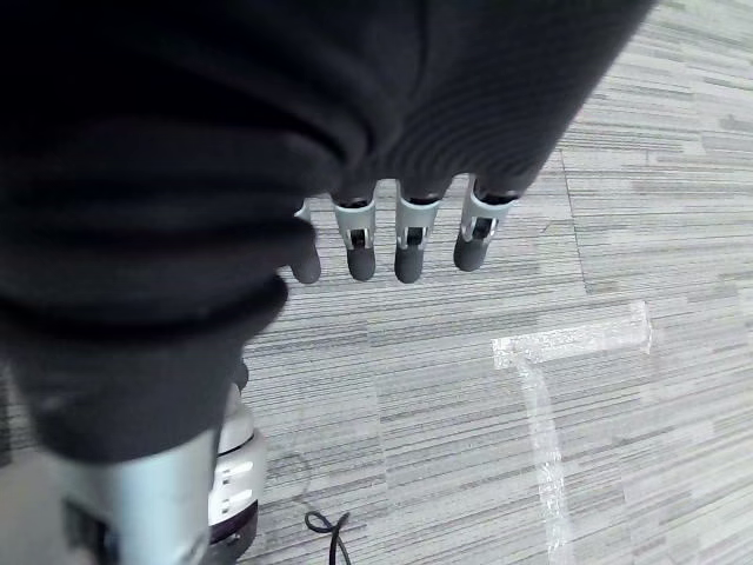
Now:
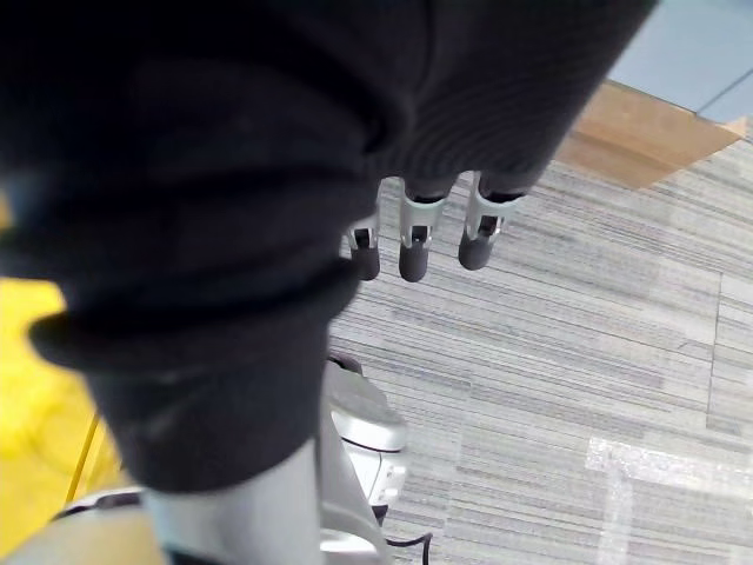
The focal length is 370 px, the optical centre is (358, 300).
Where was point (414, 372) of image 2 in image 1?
[308, 344]
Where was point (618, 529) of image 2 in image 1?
[541, 411]
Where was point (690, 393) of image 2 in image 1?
[564, 268]
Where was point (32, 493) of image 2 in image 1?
out of view
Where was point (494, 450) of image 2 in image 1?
[410, 387]
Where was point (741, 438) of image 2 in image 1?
[619, 291]
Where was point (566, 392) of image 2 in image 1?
[458, 307]
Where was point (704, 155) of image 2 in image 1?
hidden
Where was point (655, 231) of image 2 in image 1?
hidden
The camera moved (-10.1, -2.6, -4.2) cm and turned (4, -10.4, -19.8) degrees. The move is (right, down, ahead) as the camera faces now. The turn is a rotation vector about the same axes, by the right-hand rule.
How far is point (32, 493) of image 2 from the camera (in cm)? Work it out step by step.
In image 1: out of view, so can't triangulate
Estimated depth ≈ 32.1 cm
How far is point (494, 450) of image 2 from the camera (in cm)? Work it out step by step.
In image 1: (410, 387)
Lens distortion: small
Corrected for the turn = (410, 387) rotated by (-4, 10.4, 19.8) degrees = (442, 443)
Shift in x = 442 - 494 = -52 px
Pixels from centre = 442 - 358 = 84 px
Depth = (focal length * move right - pixels from centre * move ahead) / shift = (370 * (-10.1) - 84 * (-4.2)) / (-52) = (-3737 - (-352.8)) / (-52) = -3384.2 / (-52) = 65.1 cm
